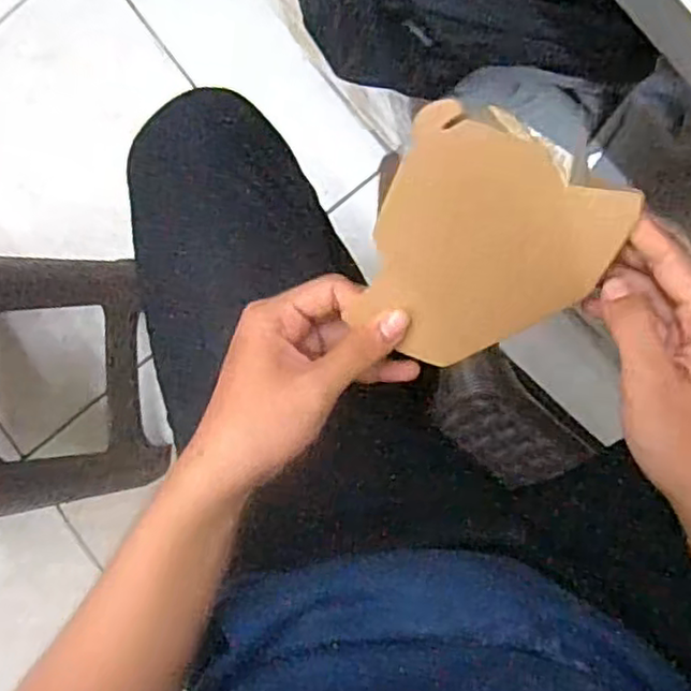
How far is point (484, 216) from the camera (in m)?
0.362
